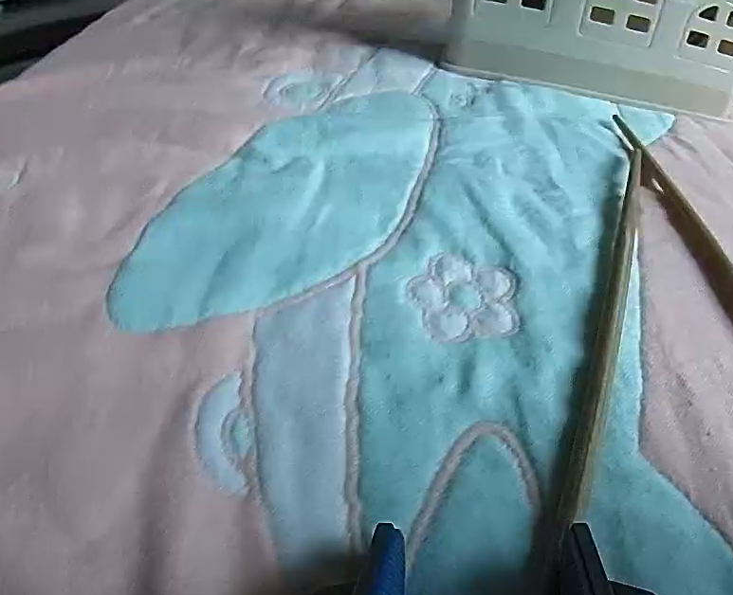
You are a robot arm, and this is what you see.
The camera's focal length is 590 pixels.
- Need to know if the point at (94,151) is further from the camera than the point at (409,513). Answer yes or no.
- Yes
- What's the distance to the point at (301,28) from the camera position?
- 15.5 inches
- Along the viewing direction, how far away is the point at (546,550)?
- 4.9 inches
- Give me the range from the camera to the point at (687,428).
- 5.8 inches
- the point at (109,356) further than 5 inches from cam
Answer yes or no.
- Yes
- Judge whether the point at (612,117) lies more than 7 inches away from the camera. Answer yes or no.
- Yes
